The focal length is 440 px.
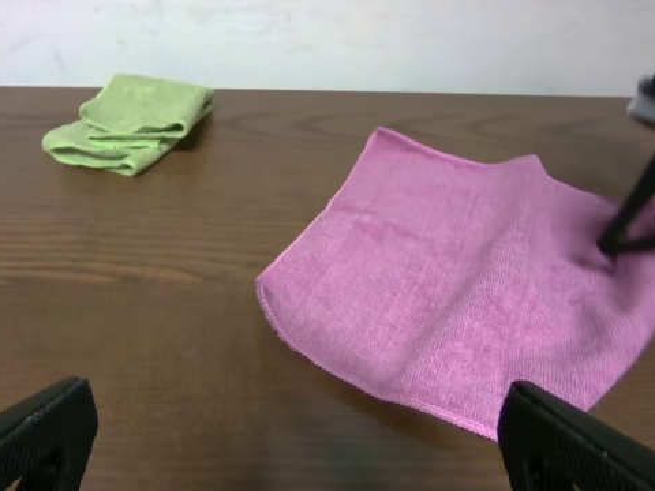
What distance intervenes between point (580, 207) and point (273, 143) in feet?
1.01

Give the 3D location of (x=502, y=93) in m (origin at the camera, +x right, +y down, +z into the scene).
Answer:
(0.251, -0.219, 0.656)

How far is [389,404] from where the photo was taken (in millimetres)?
261

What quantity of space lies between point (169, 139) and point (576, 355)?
387 millimetres

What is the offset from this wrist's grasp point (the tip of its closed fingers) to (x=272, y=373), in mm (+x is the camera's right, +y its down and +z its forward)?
(-26, 44, 173)

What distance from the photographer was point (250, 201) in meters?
0.40

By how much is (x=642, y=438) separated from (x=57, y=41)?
0.70m

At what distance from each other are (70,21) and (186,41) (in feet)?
0.47

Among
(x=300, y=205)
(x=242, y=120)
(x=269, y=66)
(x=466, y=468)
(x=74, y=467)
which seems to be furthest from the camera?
(x=269, y=66)

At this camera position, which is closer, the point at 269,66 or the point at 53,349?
the point at 53,349

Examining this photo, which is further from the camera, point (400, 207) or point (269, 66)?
point (269, 66)

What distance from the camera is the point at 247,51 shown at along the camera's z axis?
577mm

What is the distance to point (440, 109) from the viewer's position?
1.921ft

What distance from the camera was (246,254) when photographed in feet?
1.13

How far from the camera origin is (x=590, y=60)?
25.33 inches

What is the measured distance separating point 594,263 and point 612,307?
0.05 meters

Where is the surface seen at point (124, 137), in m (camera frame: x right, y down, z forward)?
(-0.198, -0.106, 0.418)

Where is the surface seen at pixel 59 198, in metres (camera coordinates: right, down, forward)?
(-0.238, -0.042, 0.375)

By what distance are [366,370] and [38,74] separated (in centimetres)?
58.4

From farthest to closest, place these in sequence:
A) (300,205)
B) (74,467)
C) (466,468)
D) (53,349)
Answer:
(300,205), (53,349), (466,468), (74,467)

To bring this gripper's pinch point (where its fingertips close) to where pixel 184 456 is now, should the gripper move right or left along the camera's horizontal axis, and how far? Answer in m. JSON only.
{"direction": "left", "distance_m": 0.066}

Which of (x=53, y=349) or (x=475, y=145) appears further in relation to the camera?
(x=475, y=145)

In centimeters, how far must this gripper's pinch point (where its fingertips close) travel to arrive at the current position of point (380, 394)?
17.9

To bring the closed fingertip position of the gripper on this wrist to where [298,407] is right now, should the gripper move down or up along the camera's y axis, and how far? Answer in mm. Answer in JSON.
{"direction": "down", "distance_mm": 59}

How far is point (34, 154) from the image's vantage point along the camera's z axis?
0.42 meters

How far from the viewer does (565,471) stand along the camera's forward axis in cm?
7.7

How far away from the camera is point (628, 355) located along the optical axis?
303mm
